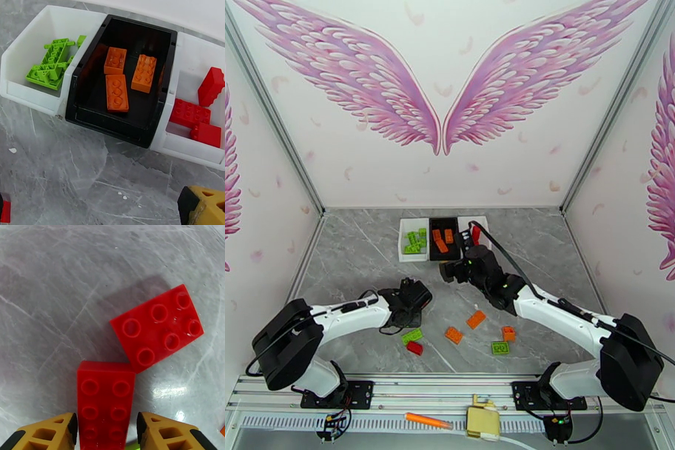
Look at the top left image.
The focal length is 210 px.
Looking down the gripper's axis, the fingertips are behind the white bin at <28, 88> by 22 cm.
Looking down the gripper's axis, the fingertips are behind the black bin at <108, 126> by 17 cm.
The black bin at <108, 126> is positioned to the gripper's right.
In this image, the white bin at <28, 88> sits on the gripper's left.
